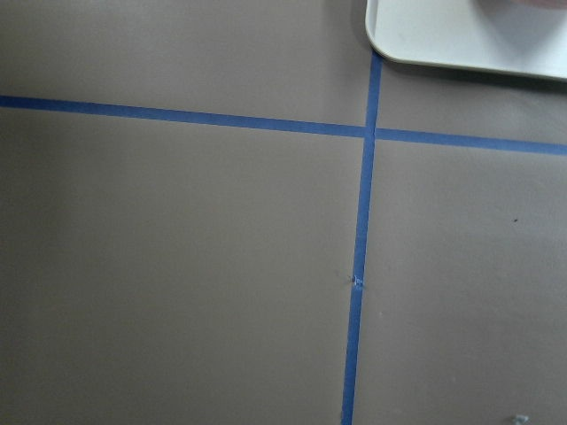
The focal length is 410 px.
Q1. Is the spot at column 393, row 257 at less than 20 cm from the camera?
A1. Nope.

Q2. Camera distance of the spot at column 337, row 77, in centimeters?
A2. About 36.4 cm.

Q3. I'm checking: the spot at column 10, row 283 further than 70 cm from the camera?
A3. Nope.

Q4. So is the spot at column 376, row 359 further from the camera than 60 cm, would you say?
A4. Nope.

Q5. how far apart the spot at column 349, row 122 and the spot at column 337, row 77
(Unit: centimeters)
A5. About 4.1 cm.

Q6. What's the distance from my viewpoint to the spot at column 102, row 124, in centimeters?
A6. About 36.2 cm.

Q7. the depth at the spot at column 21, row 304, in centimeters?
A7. About 35.9 cm.

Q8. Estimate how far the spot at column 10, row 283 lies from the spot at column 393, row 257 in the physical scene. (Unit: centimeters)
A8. About 33.7 cm.

